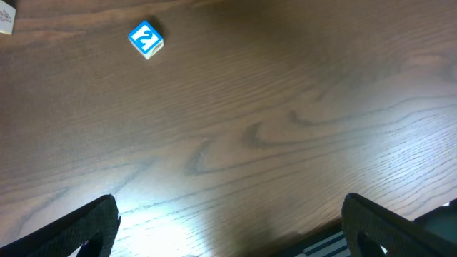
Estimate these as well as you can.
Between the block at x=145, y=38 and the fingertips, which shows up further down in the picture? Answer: the fingertips
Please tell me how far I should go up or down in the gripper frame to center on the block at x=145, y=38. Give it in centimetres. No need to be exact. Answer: up: 5
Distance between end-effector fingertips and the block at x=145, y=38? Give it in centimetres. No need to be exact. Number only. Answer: 25
